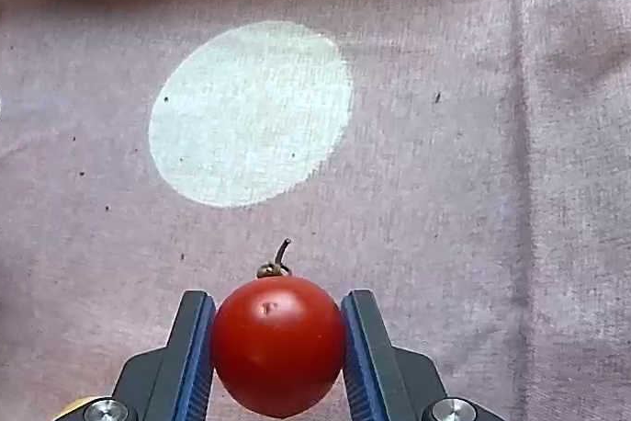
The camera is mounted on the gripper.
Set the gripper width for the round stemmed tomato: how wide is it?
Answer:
Roughly 3 cm.
